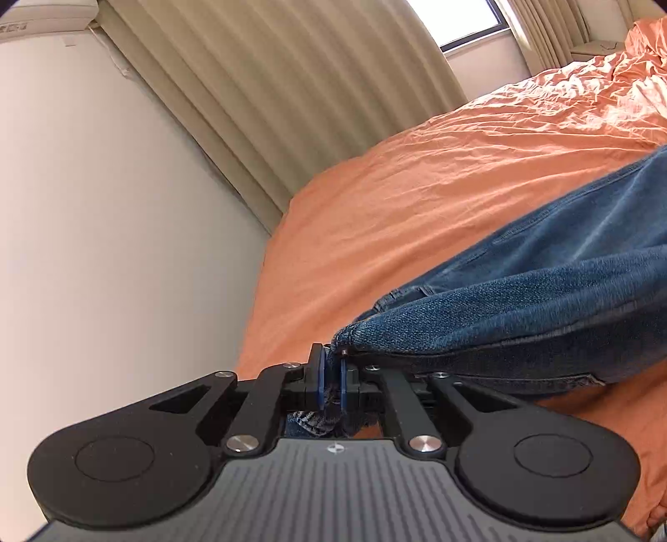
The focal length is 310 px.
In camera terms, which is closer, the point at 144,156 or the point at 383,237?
the point at 383,237

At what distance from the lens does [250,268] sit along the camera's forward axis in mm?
1537

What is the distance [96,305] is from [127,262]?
21.4cm

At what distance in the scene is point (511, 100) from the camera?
0.79 meters

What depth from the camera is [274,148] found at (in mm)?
1633

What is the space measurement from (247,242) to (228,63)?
1.02 metres

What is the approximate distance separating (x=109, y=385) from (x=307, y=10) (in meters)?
1.79

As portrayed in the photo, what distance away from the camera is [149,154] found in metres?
1.18

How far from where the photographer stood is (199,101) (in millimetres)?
1445

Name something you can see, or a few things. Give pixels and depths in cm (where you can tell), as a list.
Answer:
- orange bedsheet (417, 187): 70.3 cm
- blue jeans (542, 300)
- bright window (458, 21)
- plain pale wall (104, 208): 85.3 cm

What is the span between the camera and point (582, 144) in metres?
0.47

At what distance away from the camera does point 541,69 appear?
1177mm

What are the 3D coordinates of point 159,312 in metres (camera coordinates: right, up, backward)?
(-0.586, -0.111, -0.922)

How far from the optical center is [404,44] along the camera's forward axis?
4.069 feet

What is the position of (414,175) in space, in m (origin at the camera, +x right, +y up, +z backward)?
(0.206, 0.268, -0.766)

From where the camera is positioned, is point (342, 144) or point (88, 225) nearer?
point (88, 225)

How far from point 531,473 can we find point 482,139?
860 millimetres

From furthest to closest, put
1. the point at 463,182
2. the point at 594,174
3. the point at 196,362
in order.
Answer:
1. the point at 196,362
2. the point at 463,182
3. the point at 594,174
